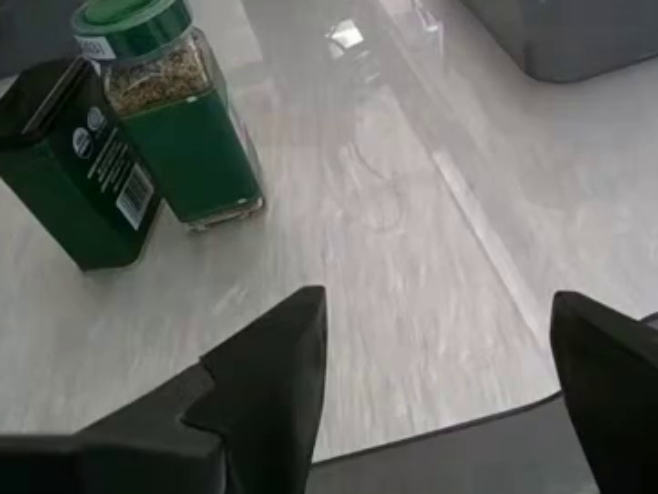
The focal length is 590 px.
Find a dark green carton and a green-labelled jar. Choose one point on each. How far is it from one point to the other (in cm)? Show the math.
Dark green carton: pixel (53, 144), depth: about 23.5 cm
Green-labelled jar: pixel (146, 44), depth: about 22.6 cm
Offset in the image plane: about 5.6 cm
Depth offset = 23.5 - 22.6 = 0.9 cm
Total distance = sqrt(offset in the image plane^2 + depth offset^2) = sqrt(5.6^2 + 0.9^2) = 5.7 cm
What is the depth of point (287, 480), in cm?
8.0
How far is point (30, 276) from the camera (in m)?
0.29
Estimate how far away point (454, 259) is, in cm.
25.2
